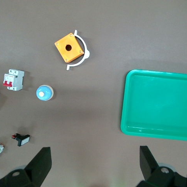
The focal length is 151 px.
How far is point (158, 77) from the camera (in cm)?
59.1
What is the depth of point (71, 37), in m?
0.518
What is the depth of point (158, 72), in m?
0.567
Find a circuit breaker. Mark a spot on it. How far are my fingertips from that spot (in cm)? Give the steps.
Where the fingertips would meet: pixel (95, 148), depth ≈ 16.4 cm
Circuit breaker: pixel (13, 79), depth ≈ 54.8 cm
Forward = object depth - fingertip depth = 54.8 - 16.4 = 38.4 cm
Right of the fingertips ≈ -32.6 cm
Down from the fingertips ≈ -11.3 cm
Total distance = √(forward² + right² + down²) = √(38.4² + (-32.6)² + (-11.3)²) = 51.6 cm
